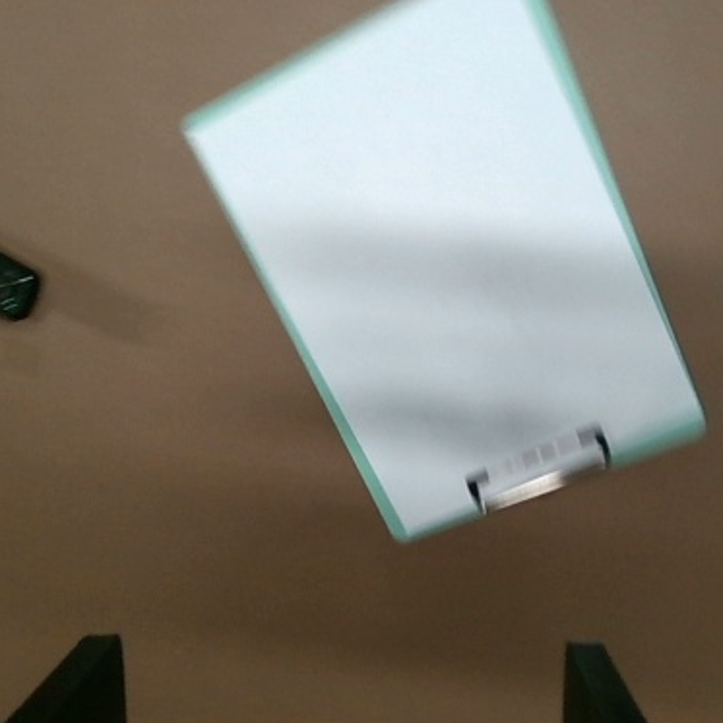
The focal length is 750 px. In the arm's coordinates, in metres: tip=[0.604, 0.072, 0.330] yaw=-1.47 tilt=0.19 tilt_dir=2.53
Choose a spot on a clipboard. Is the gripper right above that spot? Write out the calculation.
Clipboard: at (415, 181)
Going straight down, the gripper lands at: (441, 347)
Error right in the picture ~ -0.016 m
Error up in the picture ~ 0.104 m
Picture right, in the arm's axes = (cos(yaw), sin(yaw)) = (cos(-1.47), sin(-1.47)) = (0.101, -0.995)
Picture up, in the arm's axes = (-sin(yaw), cos(yaw)) = (0.995, 0.101)
Move = error right * picture right + error up * picture up = -0.016 * (0.101, -0.995) + 0.104 * (0.995, 0.101) = (0.102, 0.026) m
Goal = tip + move = (0.604, 0.072) + (0.102, 0.026) = (0.706, 0.098) m
Distance to move = sqrt(0.102**2 + 0.026**2) = 0.105 m
Lined up (within 0.02 m)? 0.105 >= 0.02, so no
